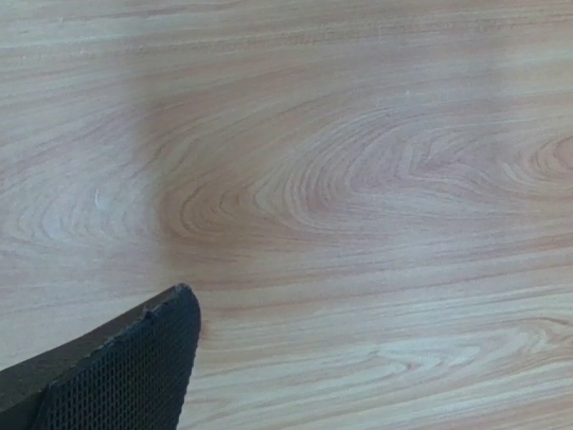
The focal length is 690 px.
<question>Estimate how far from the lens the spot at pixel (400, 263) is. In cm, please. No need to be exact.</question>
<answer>31</answer>
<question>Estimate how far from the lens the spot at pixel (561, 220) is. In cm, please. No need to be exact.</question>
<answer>31</answer>
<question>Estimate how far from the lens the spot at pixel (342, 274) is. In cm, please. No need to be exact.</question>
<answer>30</answer>
